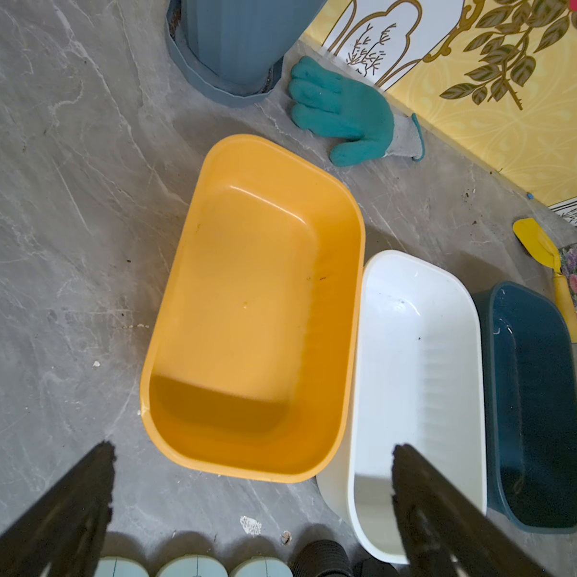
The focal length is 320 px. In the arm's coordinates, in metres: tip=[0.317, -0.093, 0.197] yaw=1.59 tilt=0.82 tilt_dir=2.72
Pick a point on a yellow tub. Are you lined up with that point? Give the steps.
Yellow tub: at (250, 357)
Where the gripper would land, going straight down: (153, 404)
Offset right in the picture ~ 0.087 m
Offset up in the picture ~ 0.036 m
Picture right, in the arm's axes = (cos(yaw), sin(yaw)) = (cos(1.59), sin(1.59)) = (-0.019, 1.000)
Picture up, in the arm's axes = (-sin(yaw), cos(yaw)) = (-1.000, -0.019)
Move = offset right * picture right + offset up * picture up = 0.087 * (-0.019, 1.000) + 0.036 * (-1.000, -0.019) = (-0.038, 0.086) m
Goal = tip + move = (0.317, -0.093) + (-0.038, 0.086) = (0.279, -0.007) m
Distance to move = sqrt((-0.038)**2 + 0.086**2) = 0.094 m
Lined up (within 0.02 m)? 0.094 >= 0.02, so no
